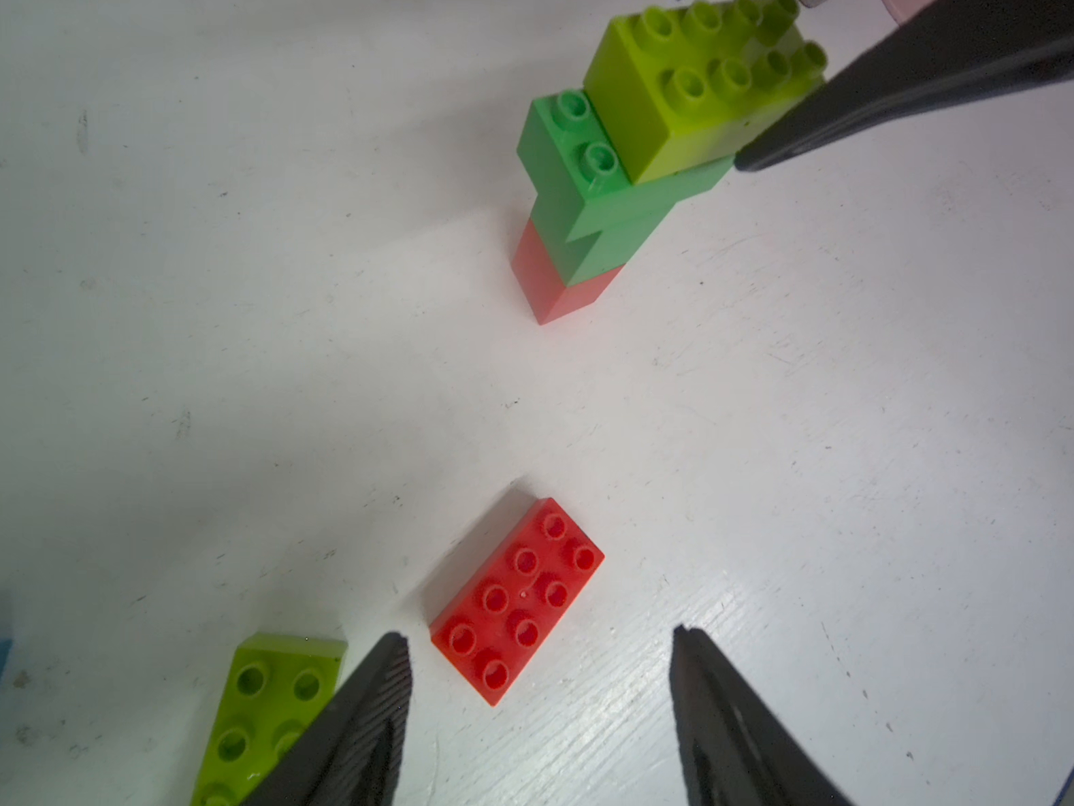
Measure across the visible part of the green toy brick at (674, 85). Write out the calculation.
Actual size ≈ 5.8 cm
Opposite edges: (596, 111), (805, 42)
Size in the image = √((805 − 596)² + (111 − 42)²) = 220 px
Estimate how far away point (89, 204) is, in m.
0.17
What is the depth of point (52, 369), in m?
0.16
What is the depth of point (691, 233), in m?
0.25
